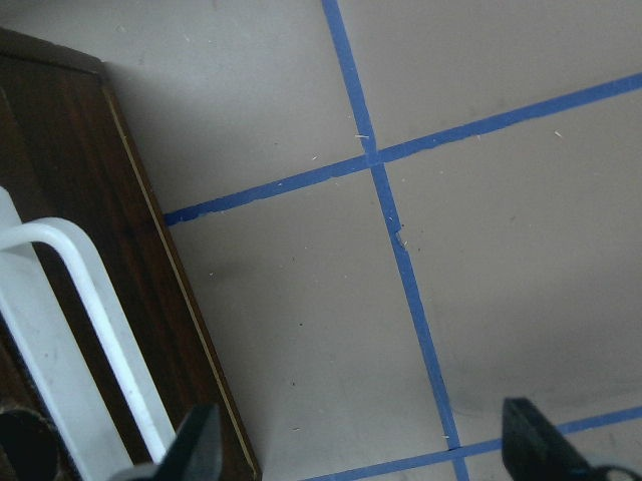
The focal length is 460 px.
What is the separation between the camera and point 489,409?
0.364 meters

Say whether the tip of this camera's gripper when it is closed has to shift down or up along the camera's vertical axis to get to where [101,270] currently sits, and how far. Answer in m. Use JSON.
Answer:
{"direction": "up", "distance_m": 0.047}

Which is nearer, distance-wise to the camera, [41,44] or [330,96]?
[41,44]

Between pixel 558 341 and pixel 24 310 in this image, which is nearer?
pixel 24 310

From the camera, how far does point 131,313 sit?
0.879 ft

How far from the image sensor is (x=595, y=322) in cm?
34.4

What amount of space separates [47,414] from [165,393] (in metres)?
0.091

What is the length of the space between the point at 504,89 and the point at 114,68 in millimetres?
268

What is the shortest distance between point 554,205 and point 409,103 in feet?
0.410

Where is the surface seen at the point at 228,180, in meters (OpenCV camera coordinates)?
(-0.071, -0.041, 0.335)

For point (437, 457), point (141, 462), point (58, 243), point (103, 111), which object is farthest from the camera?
point (437, 457)

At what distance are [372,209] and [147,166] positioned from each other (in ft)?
0.544

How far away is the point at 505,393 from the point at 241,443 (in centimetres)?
21.1

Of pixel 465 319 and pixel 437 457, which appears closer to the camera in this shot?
pixel 465 319

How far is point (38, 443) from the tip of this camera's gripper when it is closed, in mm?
134

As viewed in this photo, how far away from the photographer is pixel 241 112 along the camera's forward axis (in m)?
0.324

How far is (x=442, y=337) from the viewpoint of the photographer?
353 mm

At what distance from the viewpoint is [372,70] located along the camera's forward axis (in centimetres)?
31.3

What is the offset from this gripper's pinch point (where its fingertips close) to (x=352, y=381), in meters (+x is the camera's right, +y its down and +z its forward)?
(0.009, 0.053, 0.206)

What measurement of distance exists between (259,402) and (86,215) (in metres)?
0.204

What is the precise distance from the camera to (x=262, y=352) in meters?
0.364

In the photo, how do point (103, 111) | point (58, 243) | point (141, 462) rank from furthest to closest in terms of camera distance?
1. point (103, 111)
2. point (141, 462)
3. point (58, 243)

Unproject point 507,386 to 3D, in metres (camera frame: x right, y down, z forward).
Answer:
(0.140, 0.116, 0.359)

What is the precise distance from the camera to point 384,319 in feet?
1.156

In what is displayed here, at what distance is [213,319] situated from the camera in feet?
1.180

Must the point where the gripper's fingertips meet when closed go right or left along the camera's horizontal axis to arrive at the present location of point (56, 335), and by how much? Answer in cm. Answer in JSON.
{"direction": "left", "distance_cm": 12.9}

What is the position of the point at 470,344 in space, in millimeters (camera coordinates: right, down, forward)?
(110, 81, 353)
